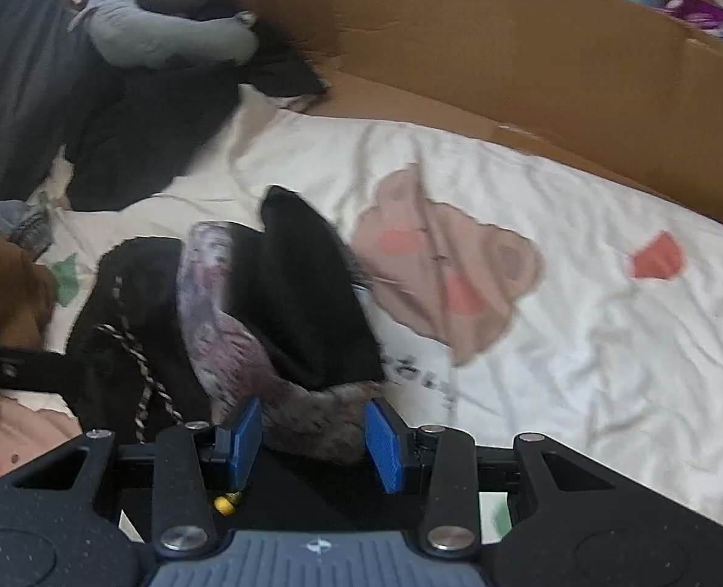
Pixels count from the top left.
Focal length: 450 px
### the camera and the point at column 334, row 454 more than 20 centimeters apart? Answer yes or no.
Yes

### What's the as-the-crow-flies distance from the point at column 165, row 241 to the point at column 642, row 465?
42.1 centimeters

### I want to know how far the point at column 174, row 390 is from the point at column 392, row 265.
21.7 centimeters

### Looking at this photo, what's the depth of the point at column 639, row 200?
43.0 centimeters

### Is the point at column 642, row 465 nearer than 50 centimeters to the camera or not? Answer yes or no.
Yes

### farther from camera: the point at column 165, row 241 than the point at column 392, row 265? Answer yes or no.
No

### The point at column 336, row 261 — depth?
28.6 centimeters

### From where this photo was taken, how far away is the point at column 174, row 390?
31.9 centimeters

